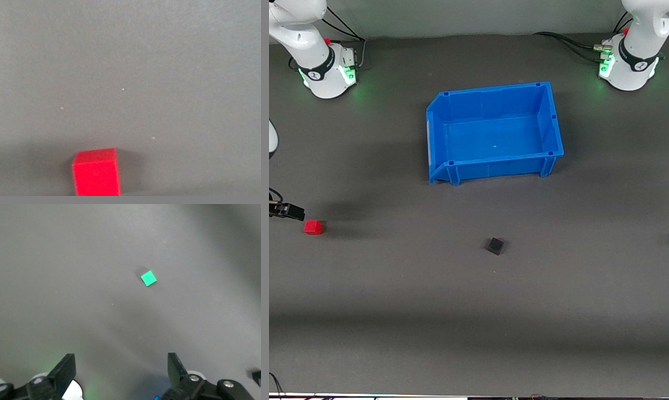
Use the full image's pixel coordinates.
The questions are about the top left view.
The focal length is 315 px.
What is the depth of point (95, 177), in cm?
24.5
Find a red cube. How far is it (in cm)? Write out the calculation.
Location: (97, 177)
Opposite edges: (73, 178), (119, 173)
Size in pixels = √((119 − 73)² + (178 − 173)²) = 46 px
Actual size ≈ 3.7 cm
Depth = focal length × actual size ÷ size in pixels = 315 × 3.7 ÷ 46 = 25.3 cm
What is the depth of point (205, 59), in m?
0.259
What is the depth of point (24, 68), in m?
0.268
